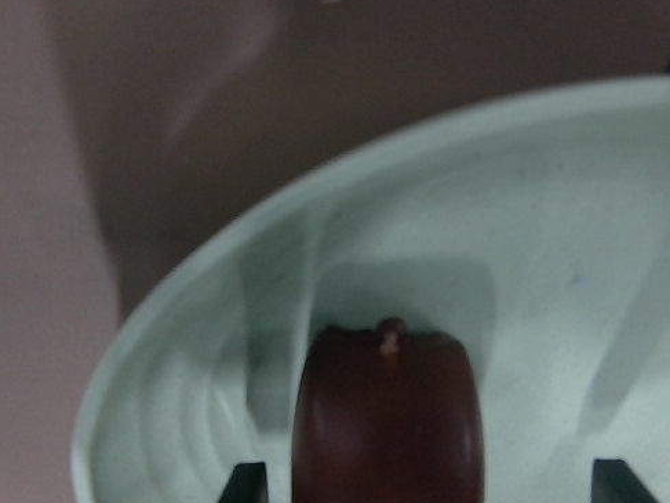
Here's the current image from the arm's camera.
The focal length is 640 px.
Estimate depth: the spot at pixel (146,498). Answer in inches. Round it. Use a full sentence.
The z-distance from the camera to the spot at pixel (146,498) is 6 in.
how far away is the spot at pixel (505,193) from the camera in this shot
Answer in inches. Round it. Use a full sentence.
In camera coordinates, the spot at pixel (505,193) has a depth of 4 in.
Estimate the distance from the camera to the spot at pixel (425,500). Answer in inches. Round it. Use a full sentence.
From the viewpoint of this photo, the spot at pixel (425,500) is 4 in away.
